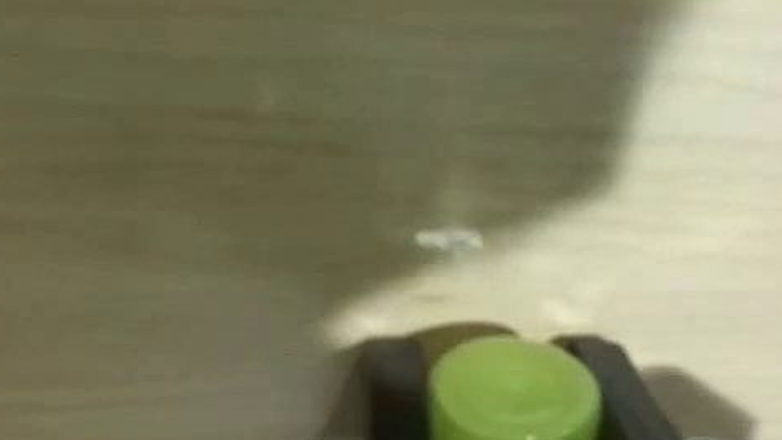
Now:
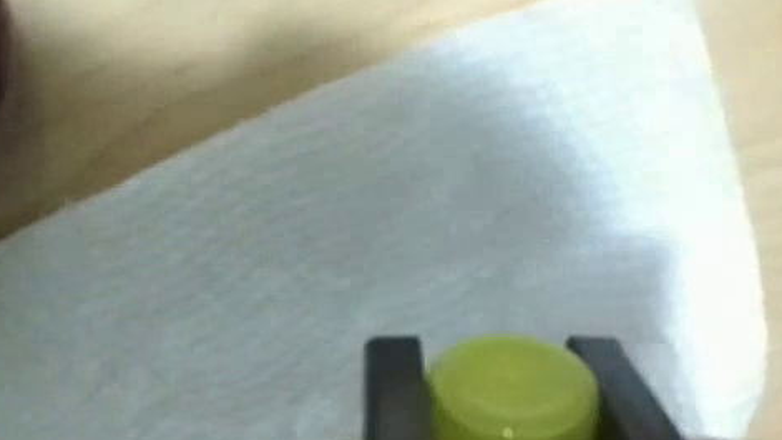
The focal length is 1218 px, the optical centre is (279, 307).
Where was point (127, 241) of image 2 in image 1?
out of view
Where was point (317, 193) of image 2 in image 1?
out of view
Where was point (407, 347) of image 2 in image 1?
on the gripper
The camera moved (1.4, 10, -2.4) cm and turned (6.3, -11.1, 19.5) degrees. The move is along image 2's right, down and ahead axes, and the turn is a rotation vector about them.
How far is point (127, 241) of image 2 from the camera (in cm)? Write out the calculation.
Same point in image 1: out of view, so can't triangulate
Depth by eye ≈ 21.4 cm
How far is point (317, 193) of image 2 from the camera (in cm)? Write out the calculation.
Same point in image 1: out of view, so can't triangulate
Depth by eye ≈ 21.2 cm
